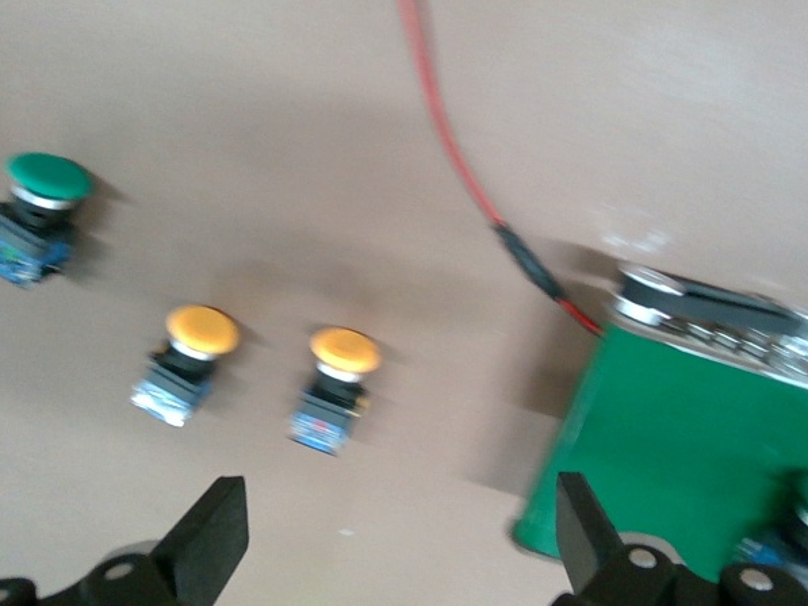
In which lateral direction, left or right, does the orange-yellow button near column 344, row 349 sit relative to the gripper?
Left.
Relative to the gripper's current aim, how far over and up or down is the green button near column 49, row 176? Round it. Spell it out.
Left twenty-one centimetres and up eleven centimetres.
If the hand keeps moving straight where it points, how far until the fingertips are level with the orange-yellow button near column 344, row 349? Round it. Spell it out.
Sixteen centimetres.
